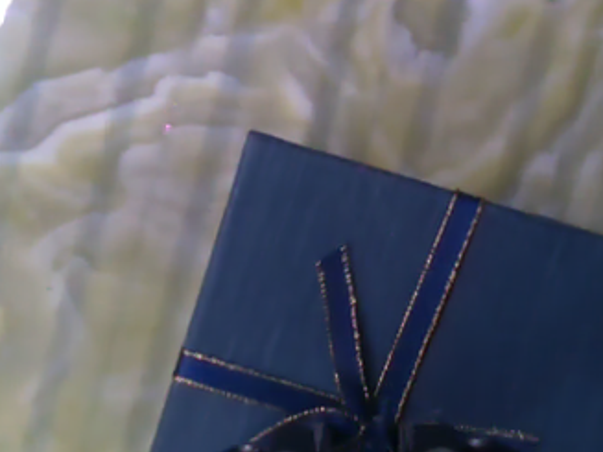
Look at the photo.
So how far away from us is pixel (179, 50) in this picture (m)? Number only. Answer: 0.342
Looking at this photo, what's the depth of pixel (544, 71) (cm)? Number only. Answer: 32.4
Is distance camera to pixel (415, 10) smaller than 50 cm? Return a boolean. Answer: true
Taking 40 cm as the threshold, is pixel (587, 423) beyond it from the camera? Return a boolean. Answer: false
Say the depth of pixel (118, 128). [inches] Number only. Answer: 13.6
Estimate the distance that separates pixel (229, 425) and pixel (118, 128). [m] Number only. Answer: 0.140
